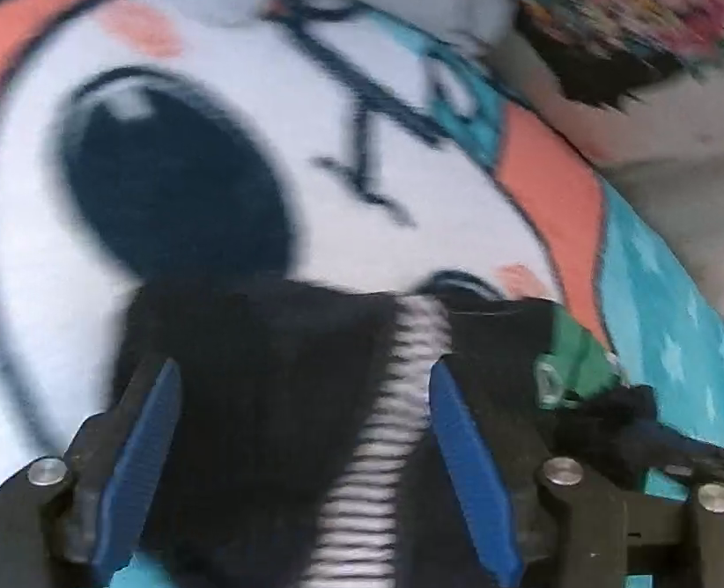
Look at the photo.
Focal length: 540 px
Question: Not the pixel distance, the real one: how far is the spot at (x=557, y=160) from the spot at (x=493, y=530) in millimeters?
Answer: 363

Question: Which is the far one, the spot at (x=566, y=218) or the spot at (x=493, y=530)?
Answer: spot at (x=566, y=218)

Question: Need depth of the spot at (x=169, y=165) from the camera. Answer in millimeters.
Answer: 195

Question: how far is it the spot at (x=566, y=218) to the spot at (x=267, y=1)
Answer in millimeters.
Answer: 261

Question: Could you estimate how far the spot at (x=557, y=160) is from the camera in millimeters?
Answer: 388

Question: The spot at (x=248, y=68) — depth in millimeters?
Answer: 226

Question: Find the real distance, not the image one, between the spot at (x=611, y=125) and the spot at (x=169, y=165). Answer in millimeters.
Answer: 297

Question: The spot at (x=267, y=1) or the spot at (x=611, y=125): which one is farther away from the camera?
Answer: spot at (x=611, y=125)

